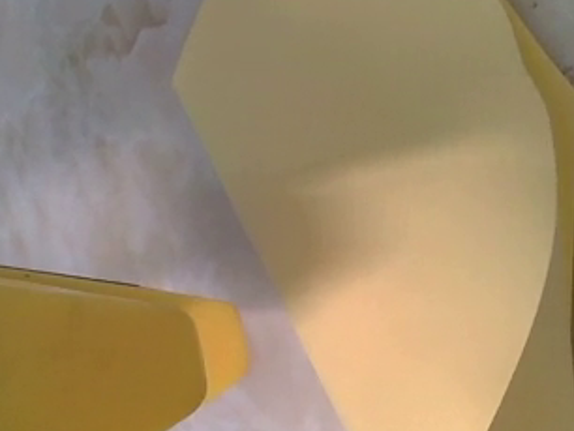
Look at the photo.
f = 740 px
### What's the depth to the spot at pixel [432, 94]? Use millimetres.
144mm

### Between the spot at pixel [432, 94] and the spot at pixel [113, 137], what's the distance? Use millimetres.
149mm

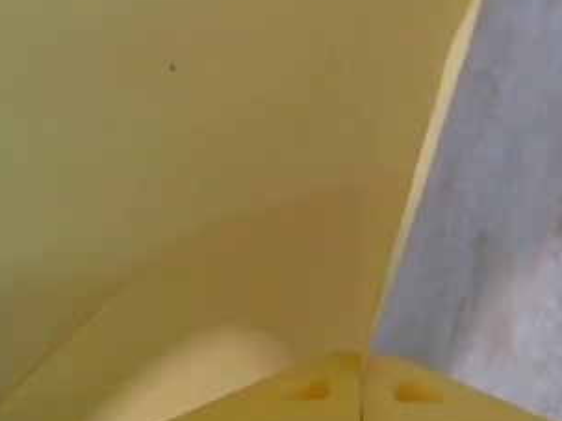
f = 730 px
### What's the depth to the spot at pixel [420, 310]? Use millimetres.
185mm

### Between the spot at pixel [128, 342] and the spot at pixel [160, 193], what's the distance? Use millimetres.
21mm

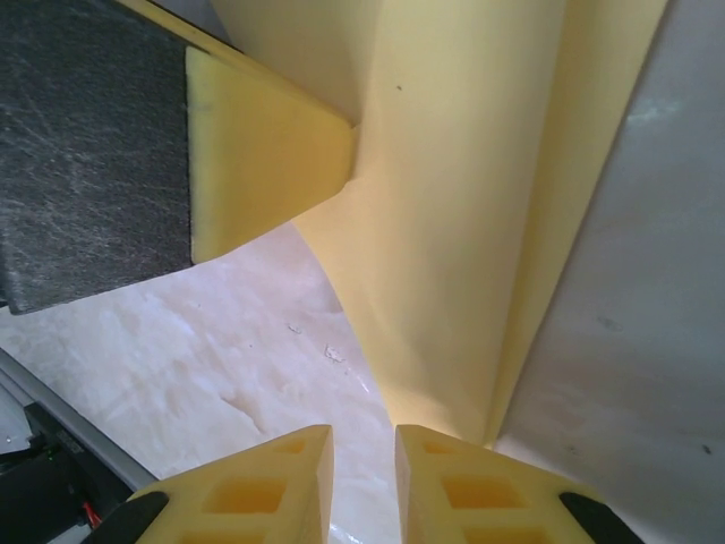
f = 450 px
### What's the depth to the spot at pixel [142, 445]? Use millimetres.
250mm

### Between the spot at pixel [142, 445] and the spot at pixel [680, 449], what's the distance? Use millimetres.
259mm

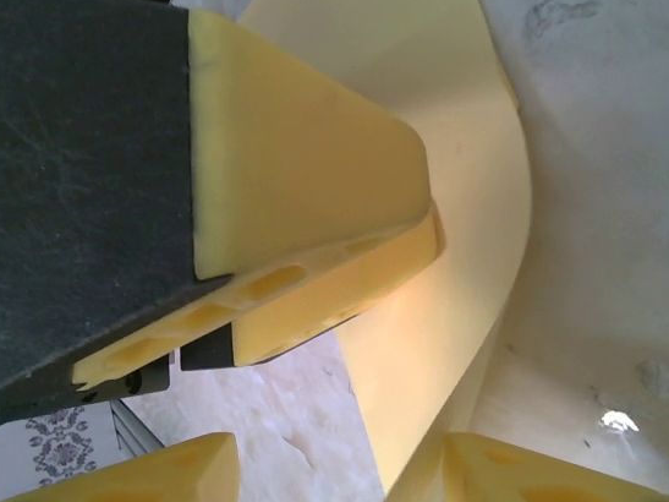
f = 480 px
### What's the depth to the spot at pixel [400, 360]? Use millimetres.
146mm

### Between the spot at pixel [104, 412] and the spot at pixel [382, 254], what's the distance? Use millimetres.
670mm

